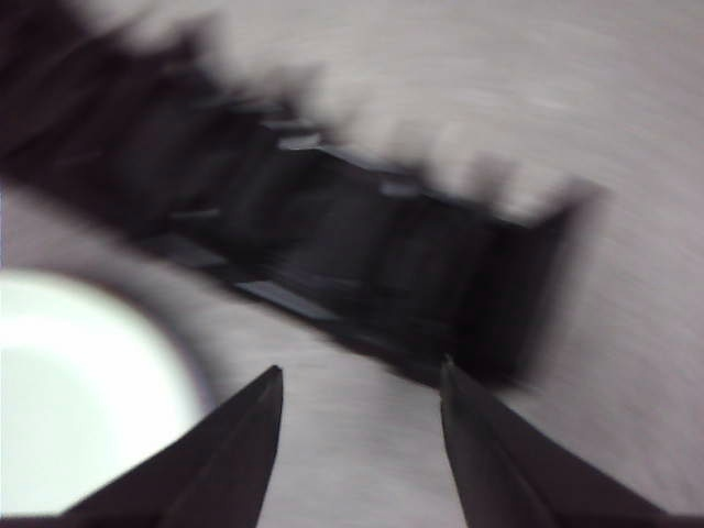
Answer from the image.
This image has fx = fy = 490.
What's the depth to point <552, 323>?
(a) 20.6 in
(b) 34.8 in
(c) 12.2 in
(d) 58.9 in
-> c
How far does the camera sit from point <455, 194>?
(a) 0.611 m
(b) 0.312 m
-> b
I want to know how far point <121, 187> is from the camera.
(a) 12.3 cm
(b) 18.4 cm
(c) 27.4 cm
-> c
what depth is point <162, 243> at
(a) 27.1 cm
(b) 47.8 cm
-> a
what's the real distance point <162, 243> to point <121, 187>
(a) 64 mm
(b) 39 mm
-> b
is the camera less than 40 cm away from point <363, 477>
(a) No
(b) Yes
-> b
